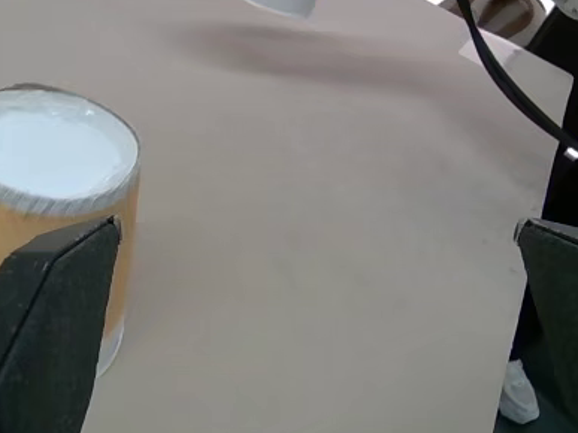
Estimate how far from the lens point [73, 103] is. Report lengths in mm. About 177 millimeters.
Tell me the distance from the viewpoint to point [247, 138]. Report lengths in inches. About 13.6 inches.
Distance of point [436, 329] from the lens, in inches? About 11.2 inches.
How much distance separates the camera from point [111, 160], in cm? About 16.5 centimeters.
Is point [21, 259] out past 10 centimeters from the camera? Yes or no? No.
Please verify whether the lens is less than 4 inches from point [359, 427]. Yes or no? No.
